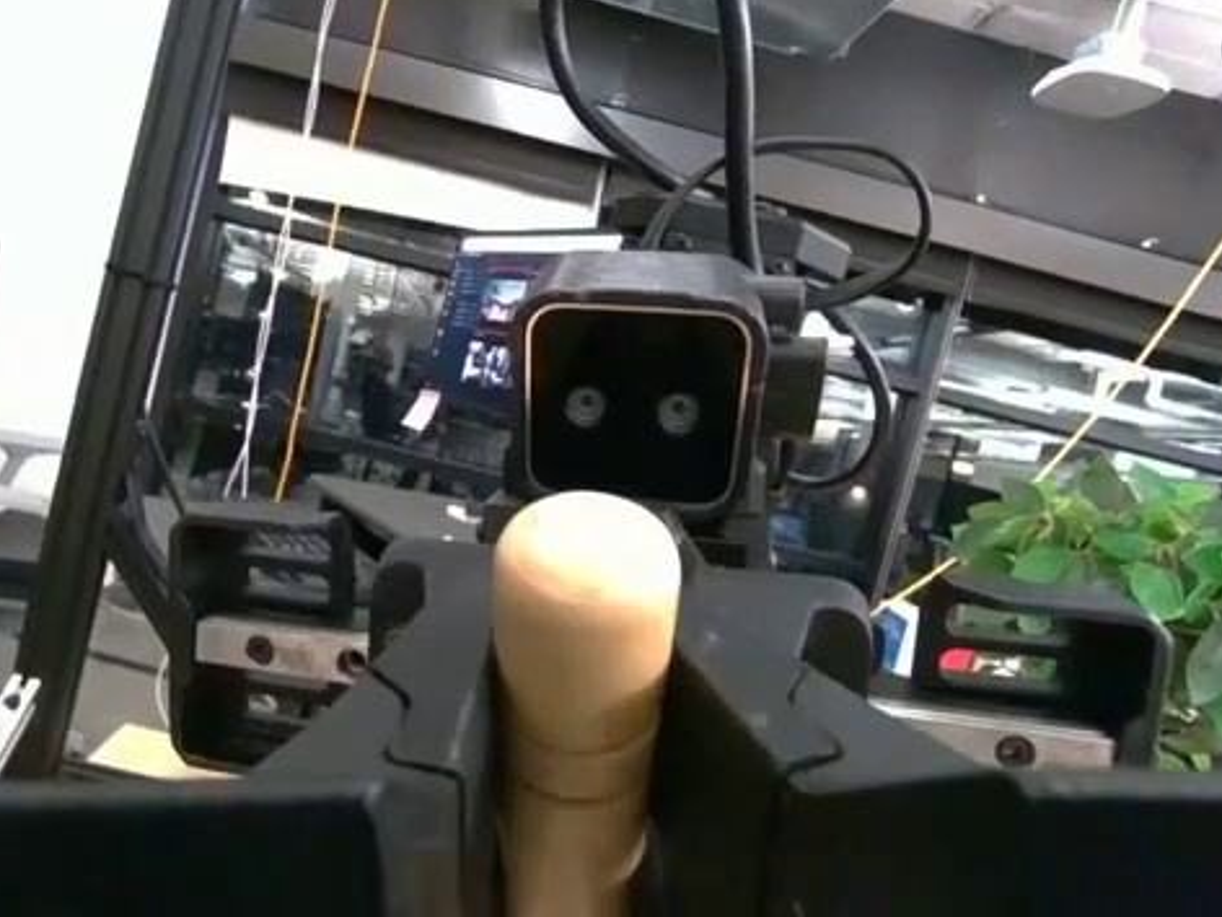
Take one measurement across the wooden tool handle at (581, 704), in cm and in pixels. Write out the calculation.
True span ≈ 1.4 cm
Edge pixels: (503, 704), (658, 704)
Span in the image = 658 − 503 = 155 px
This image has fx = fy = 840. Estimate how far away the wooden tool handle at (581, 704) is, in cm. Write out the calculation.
Depth = focal length × true span ÷ span in the image = 840 × 1.4 ÷ 155 = 7.6 cm
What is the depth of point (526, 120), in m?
3.347
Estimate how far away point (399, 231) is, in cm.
351.2
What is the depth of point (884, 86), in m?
3.440
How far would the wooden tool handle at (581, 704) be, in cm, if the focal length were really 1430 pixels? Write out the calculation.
Depth = focal length × true span ÷ span in the image = 1430 × 1.4 ÷ 155 = 12.9 cm
